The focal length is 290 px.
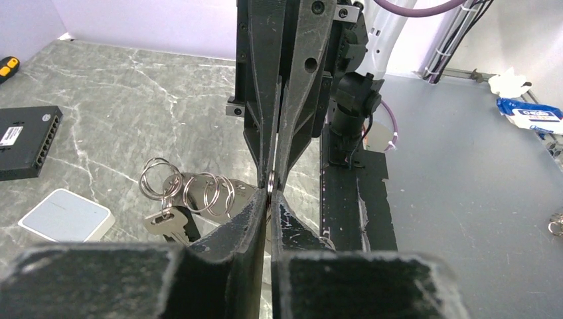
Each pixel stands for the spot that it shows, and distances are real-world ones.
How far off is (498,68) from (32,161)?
1.149 m

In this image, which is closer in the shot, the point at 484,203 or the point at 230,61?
the point at 484,203

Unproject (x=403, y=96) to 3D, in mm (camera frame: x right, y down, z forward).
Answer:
(305, -162, 710)

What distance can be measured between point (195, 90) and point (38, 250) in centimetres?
66.7

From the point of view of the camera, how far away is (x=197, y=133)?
567 millimetres

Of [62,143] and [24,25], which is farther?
[24,25]

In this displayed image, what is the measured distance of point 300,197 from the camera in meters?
0.489

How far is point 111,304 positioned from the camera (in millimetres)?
30

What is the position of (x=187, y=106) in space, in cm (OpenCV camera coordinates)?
(-20.0, -11.8, 61.5)

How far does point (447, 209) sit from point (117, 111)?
65.8 centimetres

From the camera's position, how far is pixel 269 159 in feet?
0.530

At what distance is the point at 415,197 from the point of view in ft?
1.662

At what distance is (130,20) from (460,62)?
3.027 ft

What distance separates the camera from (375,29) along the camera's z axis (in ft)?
1.427

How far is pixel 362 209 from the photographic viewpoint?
47.9cm

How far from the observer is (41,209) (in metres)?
0.409

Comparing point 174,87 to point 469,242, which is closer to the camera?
point 469,242

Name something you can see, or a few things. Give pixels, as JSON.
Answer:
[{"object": "keys", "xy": [170, 223]}]
